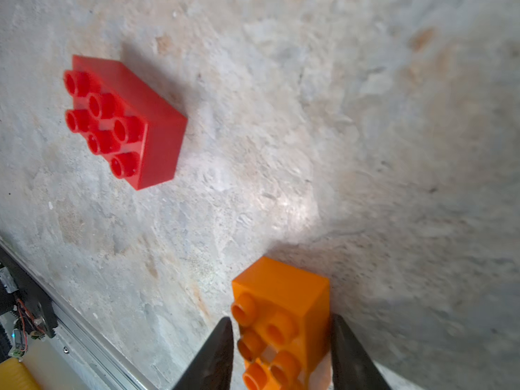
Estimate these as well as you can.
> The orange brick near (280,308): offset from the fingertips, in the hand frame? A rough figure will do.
right by 0 mm, up by 20 mm and back by 8 mm
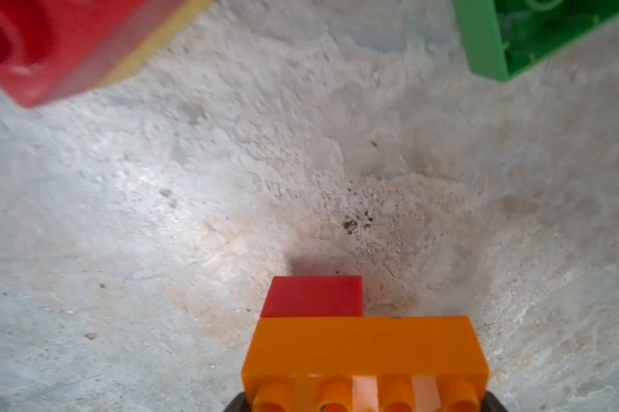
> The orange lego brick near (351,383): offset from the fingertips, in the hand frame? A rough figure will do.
left by 2 mm, up by 17 mm and back by 6 mm
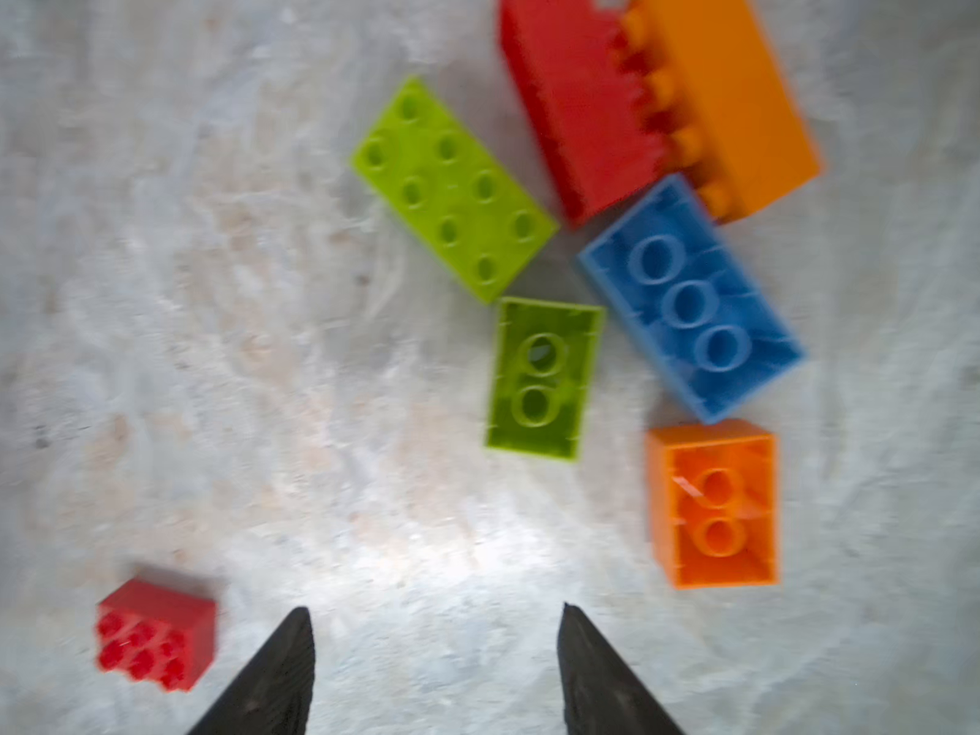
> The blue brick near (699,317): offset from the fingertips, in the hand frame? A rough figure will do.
right by 80 mm, up by 50 mm and forward by 58 mm
